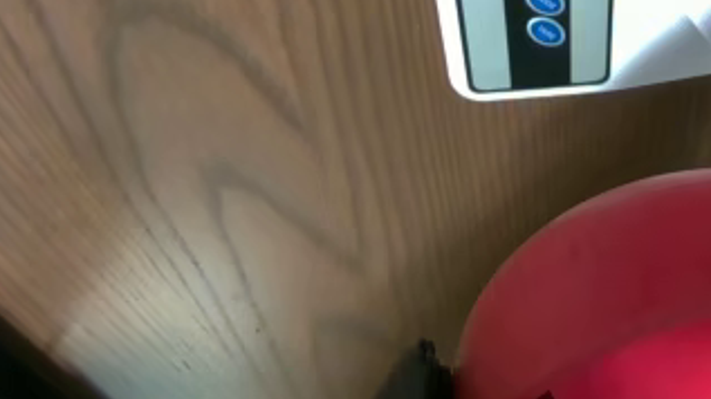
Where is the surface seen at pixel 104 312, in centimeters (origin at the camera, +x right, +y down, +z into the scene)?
(-13.2, 5.9, 42.2)

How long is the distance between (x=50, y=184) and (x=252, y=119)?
9.7 centimetres

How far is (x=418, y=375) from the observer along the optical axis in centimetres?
8.4

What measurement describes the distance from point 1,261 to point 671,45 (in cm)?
32.5

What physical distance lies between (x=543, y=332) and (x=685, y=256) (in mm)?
16

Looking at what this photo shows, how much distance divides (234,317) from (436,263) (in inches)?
4.71

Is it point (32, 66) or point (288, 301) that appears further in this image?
point (288, 301)

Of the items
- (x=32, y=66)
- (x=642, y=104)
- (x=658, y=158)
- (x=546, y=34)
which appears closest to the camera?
(x=546, y=34)

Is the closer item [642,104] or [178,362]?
[642,104]

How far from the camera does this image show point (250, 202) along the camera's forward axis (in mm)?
356

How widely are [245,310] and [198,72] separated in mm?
175

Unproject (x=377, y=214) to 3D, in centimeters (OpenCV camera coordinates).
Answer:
(1.2, 0.7, 36.6)

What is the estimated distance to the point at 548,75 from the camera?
0.274 meters

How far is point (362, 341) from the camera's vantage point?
1.521 ft

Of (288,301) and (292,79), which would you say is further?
(288,301)

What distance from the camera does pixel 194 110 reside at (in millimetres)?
309

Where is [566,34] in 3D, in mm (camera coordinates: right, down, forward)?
(78, -61, 258)

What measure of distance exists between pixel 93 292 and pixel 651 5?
31.3 cm

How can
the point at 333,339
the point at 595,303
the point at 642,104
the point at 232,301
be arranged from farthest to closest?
the point at 333,339
the point at 232,301
the point at 642,104
the point at 595,303

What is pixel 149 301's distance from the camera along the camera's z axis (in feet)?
1.368

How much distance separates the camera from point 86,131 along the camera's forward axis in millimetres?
316

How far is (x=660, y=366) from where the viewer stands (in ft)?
0.346

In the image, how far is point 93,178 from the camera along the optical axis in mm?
338
